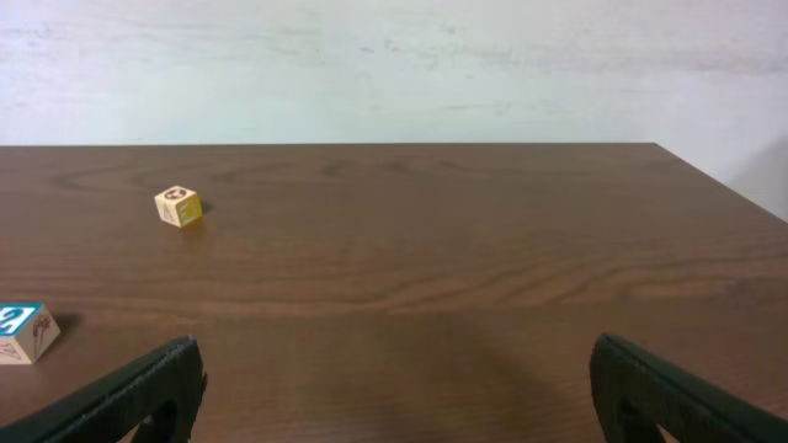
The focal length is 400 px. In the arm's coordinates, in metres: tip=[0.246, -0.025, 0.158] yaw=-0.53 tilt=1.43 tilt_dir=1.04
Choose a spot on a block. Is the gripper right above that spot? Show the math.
Block: at (28, 326)
Where the gripper would land: below the picture
Gap right in the picture ≈ -0.247 m
Gap up in the picture ≈ 0.127 m
Picture right, in the arm's axes = (cos(yaw), sin(yaw)) = (cos(-0.53), sin(-0.53)) = (0.863, -0.506)
Picture up, in the arm's axes = (-sin(yaw), cos(yaw)) = (0.506, 0.863)
Move = gap right * picture right + gap up * picture up = -0.247 * (0.863, -0.506) + 0.127 * (0.506, 0.863) = (-0.149, 0.235) m
New position = tip + move = (0.246, -0.025) + (-0.149, 0.235) = (0.097, 0.210) m
Distance to move = sqrt((-0.149)^2 + 0.235^2) = 0.278 m
Lined up (within 0.02 m)? 0.278 >= 0.02, so no
